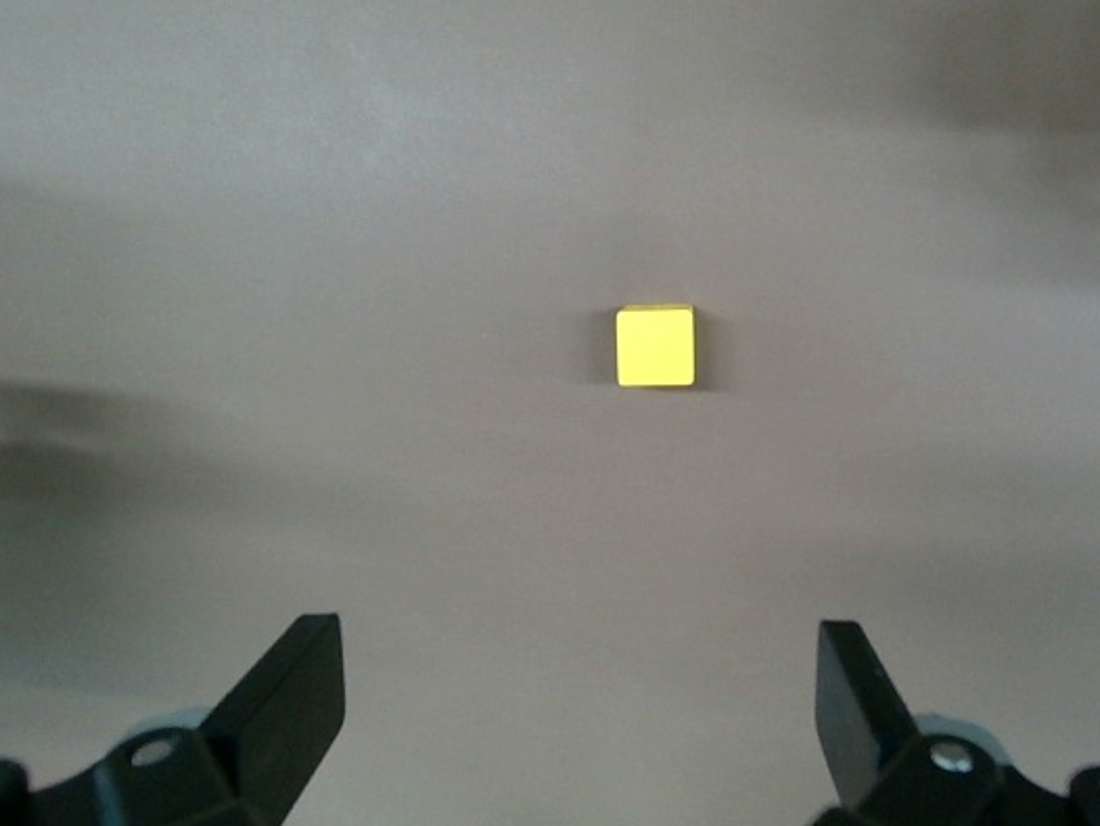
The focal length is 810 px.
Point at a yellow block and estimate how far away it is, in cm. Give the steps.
Location: (657, 333)
Edge pixels: (655, 306), (655, 385)
Size in pixels = 385 - 306 = 79 px
Physical size: about 5.2 cm
Depth = focal length * physical size / size in pixels = 810 * 5.2 / 79 = 53.3 cm
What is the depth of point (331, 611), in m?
0.631
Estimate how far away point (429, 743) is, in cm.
64.0
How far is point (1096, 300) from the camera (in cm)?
55.4
